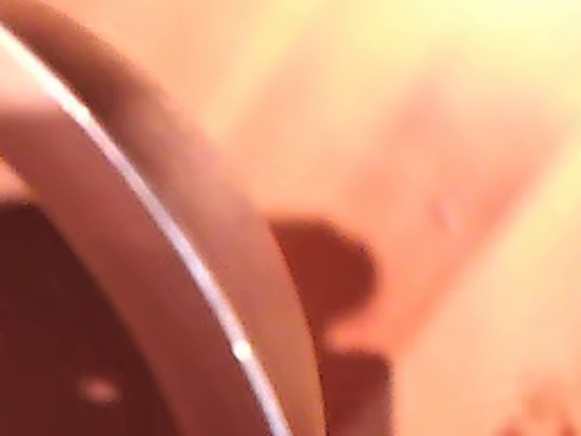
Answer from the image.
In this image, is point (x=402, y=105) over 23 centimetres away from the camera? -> yes
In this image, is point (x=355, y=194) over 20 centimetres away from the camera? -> yes
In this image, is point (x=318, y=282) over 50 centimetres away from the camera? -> no
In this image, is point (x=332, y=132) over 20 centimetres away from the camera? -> yes
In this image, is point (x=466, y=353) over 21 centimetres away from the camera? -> yes
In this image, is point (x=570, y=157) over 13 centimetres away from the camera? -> yes
